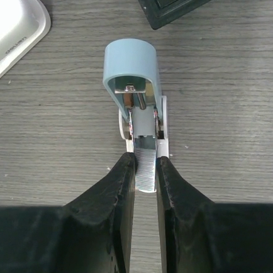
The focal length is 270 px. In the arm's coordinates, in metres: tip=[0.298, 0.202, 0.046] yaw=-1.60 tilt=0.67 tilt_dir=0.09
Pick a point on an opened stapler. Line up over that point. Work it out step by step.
Opened stapler: at (132, 68)
Spot straight below the gripper: (147, 156)
Error right in the picture ≈ 0.000 m
Error up in the picture ≈ 0.050 m
Picture right, in the arm's axes = (cos(yaw), sin(yaw)) = (cos(-1.60), sin(-1.60)) = (-0.029, -1.000)
Picture up, in the arm's axes = (-sin(yaw), cos(yaw)) = (1.000, -0.029)
Move = error right × picture right + error up × picture up = 0.000 × (-0.029, -1.000) + 0.050 × (1.000, -0.029) = (0.050, -0.001) m
Goal = tip + move = (0.298, 0.202) + (0.050, -0.001) = (0.348, 0.201) m
Length of the move = √(0.050² + (-0.001)²) = 0.050 m
Already lined up (within 0.02 m)? 0.050 ≥ 0.02, so no
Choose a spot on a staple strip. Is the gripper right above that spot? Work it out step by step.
Staple strip: at (144, 176)
Spot straight below the gripper: (147, 156)
Error right in the picture ≈ -0.002 m
Error up in the picture ≈ -0.012 m
Picture right, in the arm's axes = (cos(yaw), sin(yaw)) = (cos(-1.60), sin(-1.60)) = (-0.029, -1.000)
Picture up, in the arm's axes = (-sin(yaw), cos(yaw)) = (1.000, -0.029)
Move = error right × picture right + error up × picture up = -0.002 × (-0.029, -1.000) + (-0.012) × (1.000, -0.029) = (-0.012, 0.002) m
Goal = tip + move = (0.298, 0.202) + (-0.012, 0.002) = (0.286, 0.204) m
Length of the move = √((-0.012)² + 0.002²) = 0.012 m
Lined up (within 0.02 m)? 0.012 < 0.02, so yes
